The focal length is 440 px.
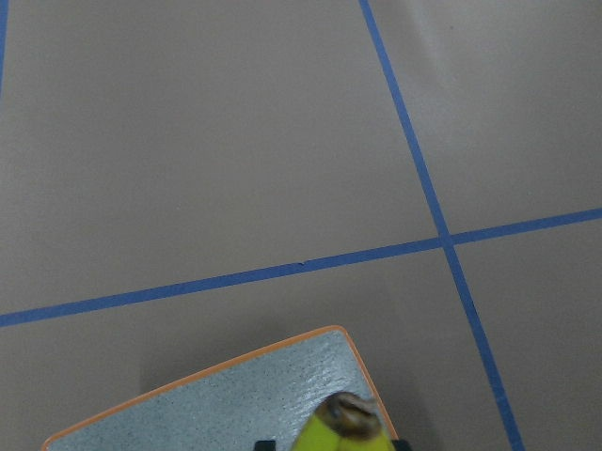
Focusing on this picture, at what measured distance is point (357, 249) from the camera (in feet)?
1.284

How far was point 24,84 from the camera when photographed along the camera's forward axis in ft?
1.440

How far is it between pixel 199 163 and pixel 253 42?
0.158m

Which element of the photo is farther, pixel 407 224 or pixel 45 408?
pixel 407 224

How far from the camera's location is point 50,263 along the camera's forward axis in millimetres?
373

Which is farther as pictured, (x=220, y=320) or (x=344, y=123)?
(x=344, y=123)

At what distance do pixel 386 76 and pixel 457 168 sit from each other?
126 mm

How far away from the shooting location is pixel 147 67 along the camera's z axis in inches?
17.88

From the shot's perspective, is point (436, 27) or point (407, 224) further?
point (436, 27)

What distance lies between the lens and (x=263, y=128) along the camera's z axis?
0.433m

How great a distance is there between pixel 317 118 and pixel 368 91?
6.5 cm

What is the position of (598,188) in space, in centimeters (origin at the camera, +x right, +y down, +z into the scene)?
(29.2, -3.8, 42.6)

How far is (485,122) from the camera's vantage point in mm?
448

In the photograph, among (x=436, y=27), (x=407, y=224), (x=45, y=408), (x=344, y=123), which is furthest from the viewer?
(x=436, y=27)

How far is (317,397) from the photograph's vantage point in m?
0.296

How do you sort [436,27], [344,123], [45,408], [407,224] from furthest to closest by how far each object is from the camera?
[436,27]
[344,123]
[407,224]
[45,408]

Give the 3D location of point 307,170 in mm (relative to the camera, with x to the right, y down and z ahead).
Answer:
(6, -55, 418)

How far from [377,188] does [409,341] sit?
0.469 ft

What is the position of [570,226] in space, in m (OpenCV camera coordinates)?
(0.253, 0.000, 0.410)

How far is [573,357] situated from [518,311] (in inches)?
2.20

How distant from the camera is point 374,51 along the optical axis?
1.563 ft

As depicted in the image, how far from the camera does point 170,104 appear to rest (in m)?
0.438

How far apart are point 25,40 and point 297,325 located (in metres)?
0.413
